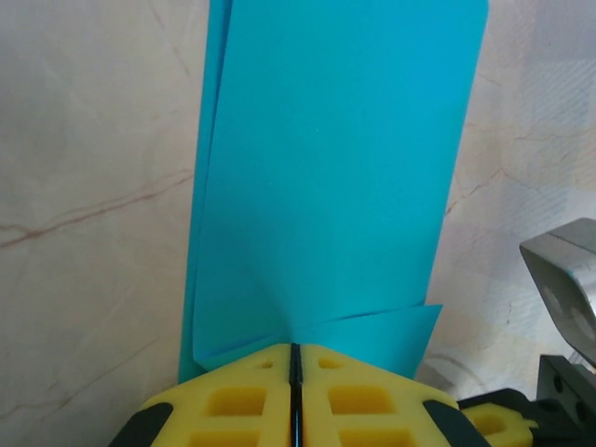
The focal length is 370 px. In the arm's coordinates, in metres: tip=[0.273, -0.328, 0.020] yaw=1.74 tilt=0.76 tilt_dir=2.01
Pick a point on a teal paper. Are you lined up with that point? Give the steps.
Teal paper: at (342, 102)
Where the gripper would land, going straight down: (288, 358)
Gap right in the image ~ 0.016 m
Gap up in the image ~ 0.063 m
Image right, in the arm's axes = (cos(yaw), sin(yaw)) = (cos(1.74), sin(1.74)) = (-0.168, 0.986)
Image up, in the arm's axes = (-sin(yaw), cos(yaw)) = (-0.986, -0.168)
Move = gap right * image right + gap up * image up = 0.016 * (-0.168, 0.986) + 0.063 * (-0.986, -0.168) = (-0.065, 0.005) m
New position = tip + move = (0.273, -0.328) + (-0.065, 0.005) = (0.208, -0.323) m
Distance to move = sqrt((-0.065)**2 + 0.005**2) = 0.065 m
Lined up (within 0.02 m)? 0.065 >= 0.02, so no
